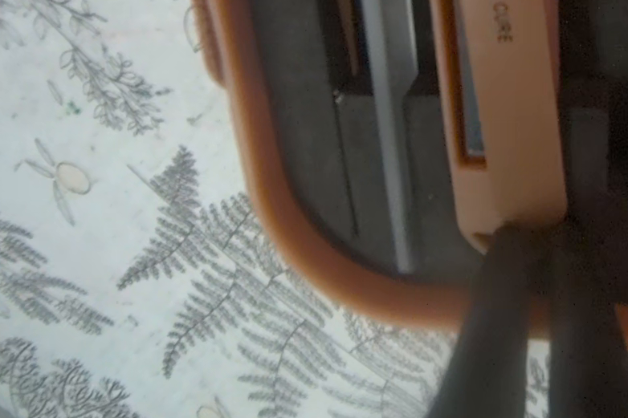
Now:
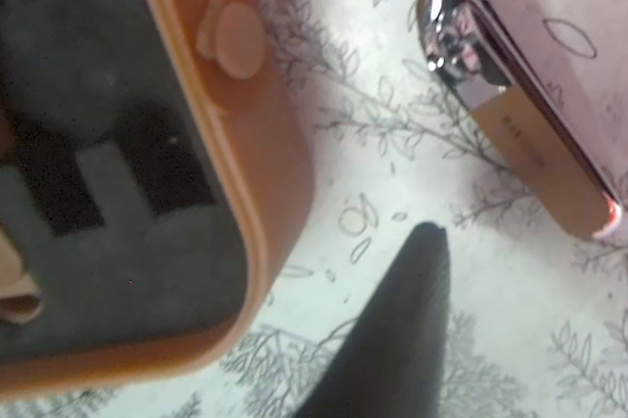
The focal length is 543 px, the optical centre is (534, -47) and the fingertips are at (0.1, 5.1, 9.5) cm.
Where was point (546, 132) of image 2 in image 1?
out of view
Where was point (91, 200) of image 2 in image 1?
out of view
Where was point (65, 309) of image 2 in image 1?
[581, 260]
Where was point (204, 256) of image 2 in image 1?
out of view
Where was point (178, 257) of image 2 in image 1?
out of view
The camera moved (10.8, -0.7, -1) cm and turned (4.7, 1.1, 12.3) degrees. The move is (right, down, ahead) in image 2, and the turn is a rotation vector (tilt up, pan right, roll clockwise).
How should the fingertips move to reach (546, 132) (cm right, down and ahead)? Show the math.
Match in image 1: out of view, so can't triangulate
Depth by eye ≈ 9.6 cm
Right of the camera ≈ 0.2 cm
Down from the camera ≈ 2.9 cm
From the fingertips = (right, down, depth) - fingertips = (0.2, 2.9, 9.6) - (0.1, 5.1, 9.5) = (0.1, -2.2, 0.1) cm
Would closing now pinch that exact spot? no
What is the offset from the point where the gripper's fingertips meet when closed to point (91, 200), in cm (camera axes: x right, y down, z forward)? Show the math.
Match in image 1: out of view, so can't triangulate
Depth by eye ≈ 10.1 cm
Right of the camera ≈ -8.3 cm
Down from the camera ≈ 4.3 cm
From the fingertips = (right, down, depth) - fingertips = (-8.3, 4.3, 10.1) - (0.1, 5.1, 9.5) = (-8.4, -0.8, 0.6) cm
Would closing now pinch that exact spot? no
